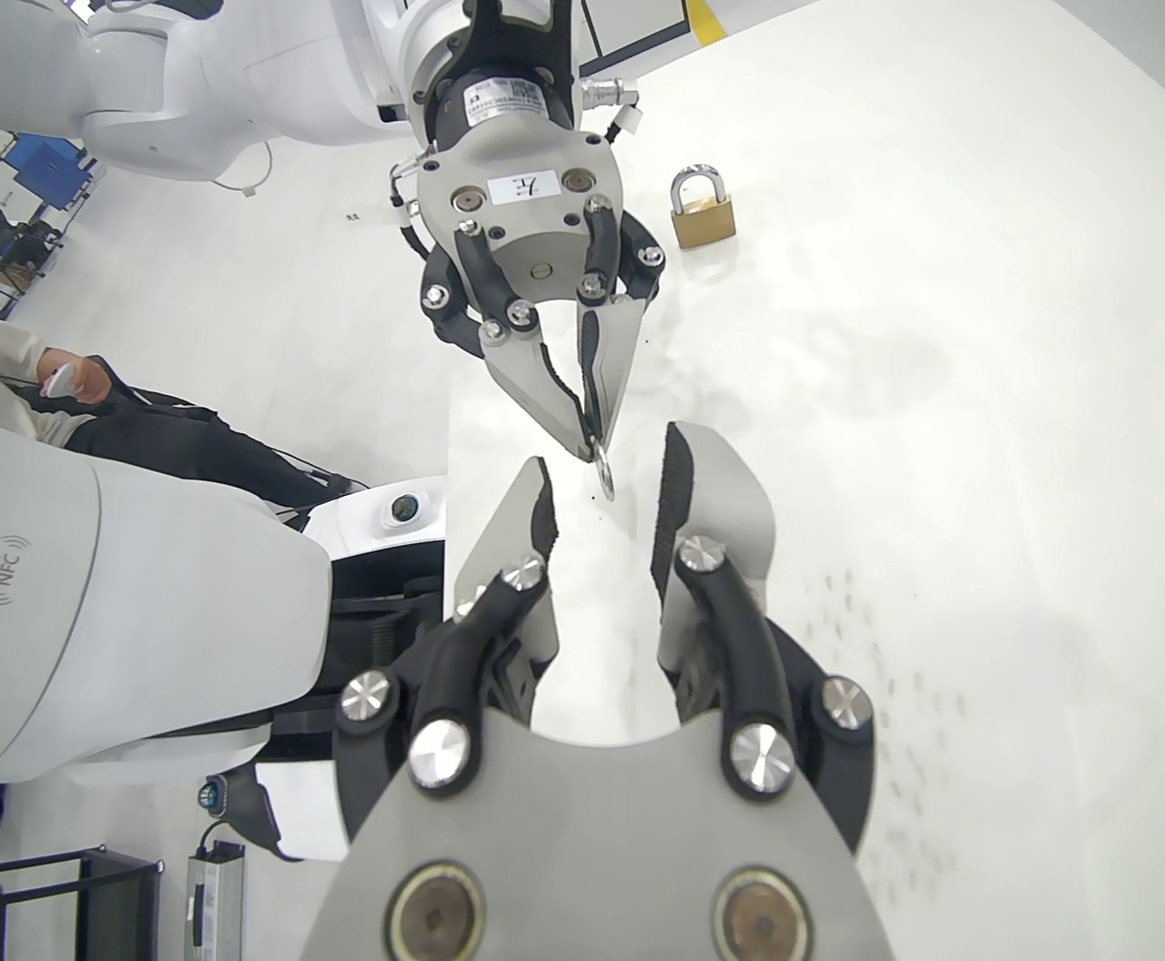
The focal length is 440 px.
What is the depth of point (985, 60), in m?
0.31
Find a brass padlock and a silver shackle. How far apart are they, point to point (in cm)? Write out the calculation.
Brass padlock: at (702, 221), depth ≈ 32.4 cm
Silver shackle: at (710, 171), depth ≈ 30.5 cm
Offset in the image plane ≈ 2.6 cm
Depth offset = 32.4 - 30.5 = 1.9 cm
Distance = √(offset in the image plane² + depth offset²) = √(2.6² + 1.9²) = 3.2 cm
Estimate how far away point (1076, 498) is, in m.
0.20
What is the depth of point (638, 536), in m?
0.28
